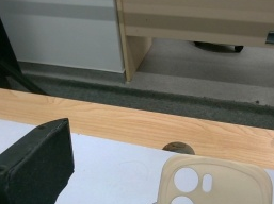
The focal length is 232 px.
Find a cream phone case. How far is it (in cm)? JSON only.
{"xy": [214, 197], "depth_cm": 16.7}
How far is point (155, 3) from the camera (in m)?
1.223
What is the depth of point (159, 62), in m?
1.791
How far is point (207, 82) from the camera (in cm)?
156.9
